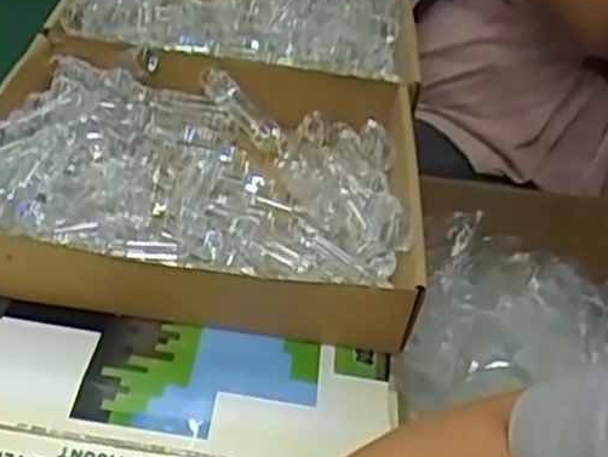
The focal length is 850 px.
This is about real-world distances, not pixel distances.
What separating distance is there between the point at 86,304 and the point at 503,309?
1.464ft

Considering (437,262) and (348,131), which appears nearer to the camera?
(348,131)

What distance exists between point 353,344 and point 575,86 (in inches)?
20.69

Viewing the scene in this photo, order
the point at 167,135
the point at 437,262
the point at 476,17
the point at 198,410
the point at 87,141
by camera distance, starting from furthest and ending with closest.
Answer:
the point at 476,17
the point at 437,262
the point at 167,135
the point at 87,141
the point at 198,410

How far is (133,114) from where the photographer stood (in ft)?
2.134

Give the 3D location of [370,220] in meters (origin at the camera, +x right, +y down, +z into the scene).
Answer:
(0.044, -0.005, 0.573)

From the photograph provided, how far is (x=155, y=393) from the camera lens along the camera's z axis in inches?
18.43

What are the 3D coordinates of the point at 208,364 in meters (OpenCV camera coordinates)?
(-0.057, 0.082, 0.503)

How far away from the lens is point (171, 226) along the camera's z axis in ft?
1.801

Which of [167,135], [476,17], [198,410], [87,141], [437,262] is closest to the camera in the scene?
[198,410]

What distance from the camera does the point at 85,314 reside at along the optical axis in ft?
1.694

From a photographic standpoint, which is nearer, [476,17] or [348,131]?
[348,131]

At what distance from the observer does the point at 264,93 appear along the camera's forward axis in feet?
2.344

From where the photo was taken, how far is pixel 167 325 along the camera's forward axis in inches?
20.53

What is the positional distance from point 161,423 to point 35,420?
0.225ft

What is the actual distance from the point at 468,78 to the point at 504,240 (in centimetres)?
21.0

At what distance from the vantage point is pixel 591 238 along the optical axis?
0.877 meters

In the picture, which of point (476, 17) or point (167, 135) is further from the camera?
point (476, 17)

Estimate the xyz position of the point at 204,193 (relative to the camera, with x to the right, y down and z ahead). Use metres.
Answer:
(-0.071, -0.025, 0.603)

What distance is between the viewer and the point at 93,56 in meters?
0.690

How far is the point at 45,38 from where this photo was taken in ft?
2.294

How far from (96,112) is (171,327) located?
0.650ft

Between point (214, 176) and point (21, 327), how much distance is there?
0.186 metres
